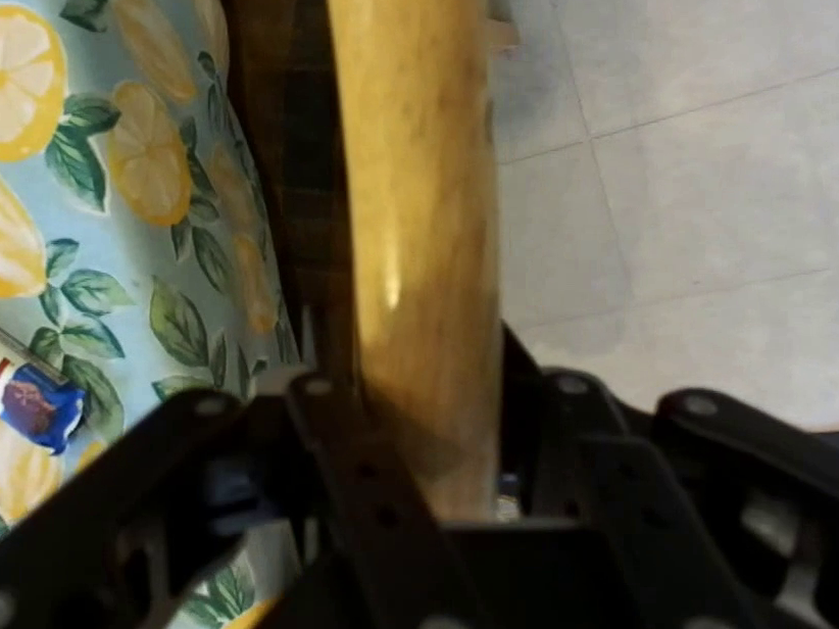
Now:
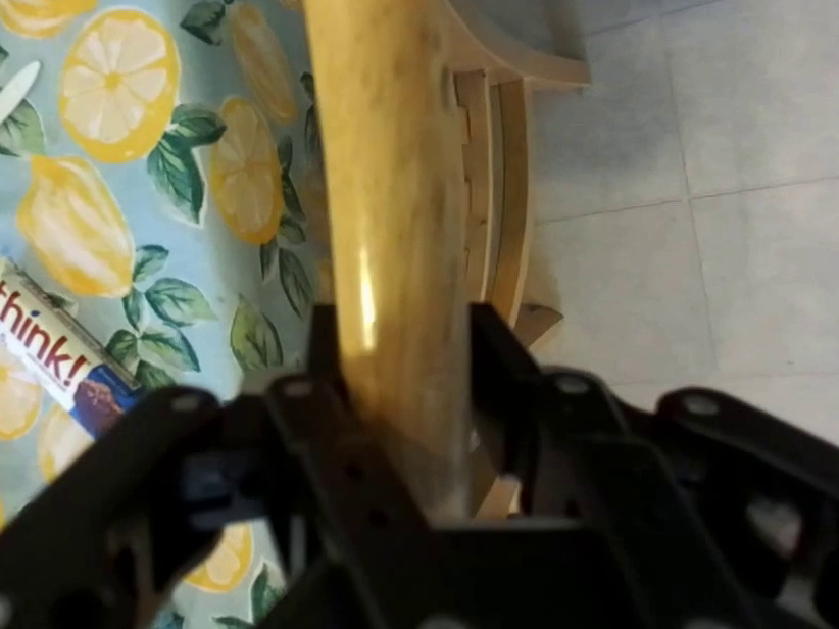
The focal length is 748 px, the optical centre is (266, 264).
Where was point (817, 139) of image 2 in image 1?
[697, 69]
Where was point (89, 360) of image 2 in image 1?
[12, 362]
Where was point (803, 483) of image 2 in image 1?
on the gripper
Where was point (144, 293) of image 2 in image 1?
[60, 288]
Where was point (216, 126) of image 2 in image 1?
[110, 112]
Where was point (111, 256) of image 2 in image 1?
[22, 255]
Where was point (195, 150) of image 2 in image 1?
[91, 139]
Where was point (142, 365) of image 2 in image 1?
[67, 359]
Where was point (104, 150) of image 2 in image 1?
[0, 149]
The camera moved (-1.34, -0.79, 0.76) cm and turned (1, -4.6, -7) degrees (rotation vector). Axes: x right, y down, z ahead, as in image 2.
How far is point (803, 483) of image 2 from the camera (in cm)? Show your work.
Match in image 1: it moves with the camera, so can't triangulate
Estimated depth ≈ 10.2 cm
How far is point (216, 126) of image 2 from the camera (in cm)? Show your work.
Match in image 1: (110, 112)
Lens distortion: small
Corrected for the turn = (110, 112) rotated by (-1, 4.6, 7) degrees = (191, 113)
Parallax in x = 191 - 216 = -25 px
Pixels from centre = 191 - 266 = -75 px
Depth = (focal length × move right - pixels from centre × move ahead) / parallax = (748 × (-1.34) - (-75) × 0.76) / (-25) = (-1002.32 - (-57)) / (-25) = -945.32 / (-25) = 37.8 cm
